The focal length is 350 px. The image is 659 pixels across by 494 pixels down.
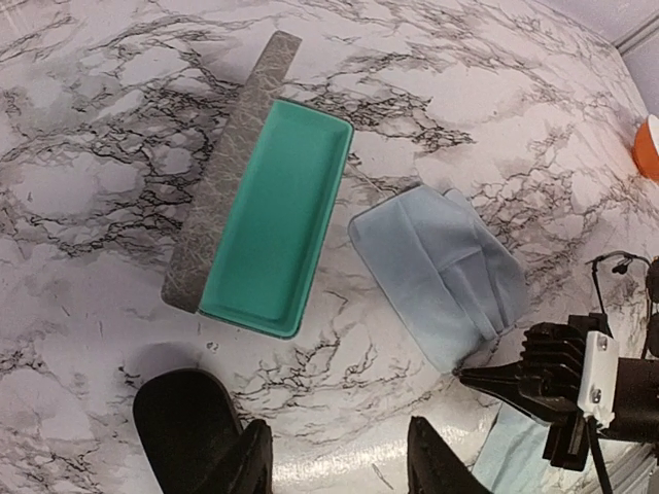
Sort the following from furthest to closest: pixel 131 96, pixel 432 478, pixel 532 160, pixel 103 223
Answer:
pixel 532 160, pixel 131 96, pixel 103 223, pixel 432 478

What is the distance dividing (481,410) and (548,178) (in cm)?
24.3

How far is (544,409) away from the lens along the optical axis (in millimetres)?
171

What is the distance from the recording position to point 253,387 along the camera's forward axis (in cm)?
20.7

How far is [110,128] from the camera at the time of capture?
0.699 feet

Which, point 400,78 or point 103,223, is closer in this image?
point 103,223

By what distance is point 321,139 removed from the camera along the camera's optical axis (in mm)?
250

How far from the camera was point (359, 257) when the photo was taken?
9.55 inches

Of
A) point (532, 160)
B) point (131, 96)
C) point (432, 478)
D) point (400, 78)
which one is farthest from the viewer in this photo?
point (532, 160)

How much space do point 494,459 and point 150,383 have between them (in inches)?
10.51

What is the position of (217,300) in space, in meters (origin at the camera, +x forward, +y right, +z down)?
(0.210, -0.075, 0.029)

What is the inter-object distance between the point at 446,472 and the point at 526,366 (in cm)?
10.2

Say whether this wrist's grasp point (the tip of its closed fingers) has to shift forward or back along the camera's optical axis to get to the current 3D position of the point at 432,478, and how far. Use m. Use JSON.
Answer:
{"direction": "back", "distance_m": 0.028}

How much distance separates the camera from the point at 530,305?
27.6 centimetres

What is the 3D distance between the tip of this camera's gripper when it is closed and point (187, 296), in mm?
80

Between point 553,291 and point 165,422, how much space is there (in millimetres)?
332

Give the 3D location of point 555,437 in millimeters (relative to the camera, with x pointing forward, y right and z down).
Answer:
(181, 149, 125)

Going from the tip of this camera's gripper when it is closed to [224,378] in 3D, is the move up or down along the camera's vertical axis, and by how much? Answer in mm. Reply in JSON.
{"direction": "down", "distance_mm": 25}

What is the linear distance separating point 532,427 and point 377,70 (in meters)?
0.35

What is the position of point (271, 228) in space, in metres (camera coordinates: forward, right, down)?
(0.229, -0.043, -0.017)

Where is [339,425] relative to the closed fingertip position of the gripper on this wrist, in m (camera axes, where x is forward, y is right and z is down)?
(0.122, 0.001, 0.062)

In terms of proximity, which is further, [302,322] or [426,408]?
[426,408]

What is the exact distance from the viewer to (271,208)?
23.1 cm

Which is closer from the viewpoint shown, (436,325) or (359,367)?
(359,367)

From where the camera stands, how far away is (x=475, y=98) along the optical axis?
310 mm

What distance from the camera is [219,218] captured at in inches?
5.55

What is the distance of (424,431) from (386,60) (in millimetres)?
310
